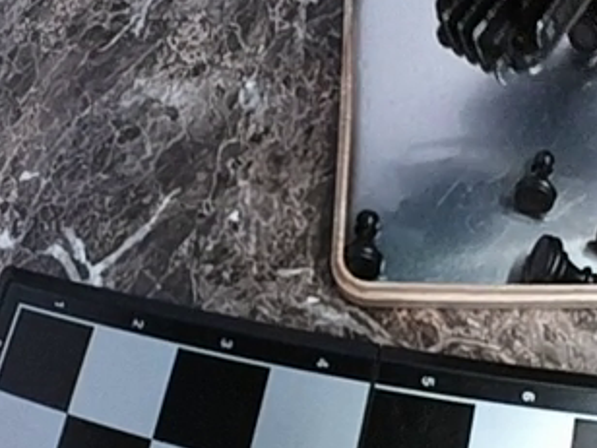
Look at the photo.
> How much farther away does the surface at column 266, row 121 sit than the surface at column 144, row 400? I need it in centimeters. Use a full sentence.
The surface at column 266, row 121 is farther from the camera than the surface at column 144, row 400 by 5.9 centimetres.
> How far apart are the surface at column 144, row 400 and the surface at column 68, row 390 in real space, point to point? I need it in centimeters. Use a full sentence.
The distance of the surface at column 144, row 400 from the surface at column 68, row 390 is about 2.8 centimetres.
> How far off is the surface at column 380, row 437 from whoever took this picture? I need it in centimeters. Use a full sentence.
Seen from the camera, the surface at column 380, row 437 lies at a depth of 19.3 centimetres.
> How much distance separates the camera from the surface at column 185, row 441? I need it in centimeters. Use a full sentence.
The depth of the surface at column 185, row 441 is 20.0 centimetres.
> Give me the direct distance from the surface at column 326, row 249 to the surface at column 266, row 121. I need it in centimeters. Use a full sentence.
The direct distance between the surface at column 326, row 249 and the surface at column 266, row 121 works out to 6.1 centimetres.
